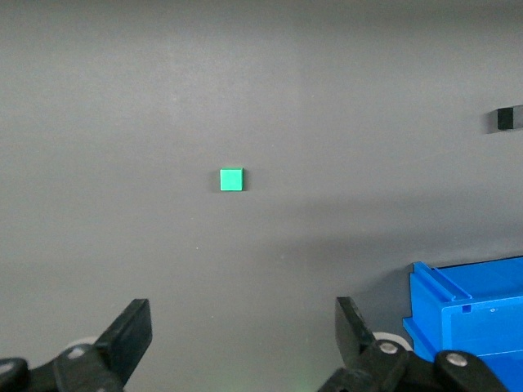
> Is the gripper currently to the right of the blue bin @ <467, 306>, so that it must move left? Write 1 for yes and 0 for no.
0
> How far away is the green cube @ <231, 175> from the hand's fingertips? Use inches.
14.9 in
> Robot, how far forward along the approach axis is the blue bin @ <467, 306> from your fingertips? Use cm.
27.4 cm
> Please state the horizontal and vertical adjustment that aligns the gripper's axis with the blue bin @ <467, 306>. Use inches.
11.8 in to the right / 4.5 in down
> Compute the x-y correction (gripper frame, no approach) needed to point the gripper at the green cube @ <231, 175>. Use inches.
1.7 in to the left / 2.7 in up
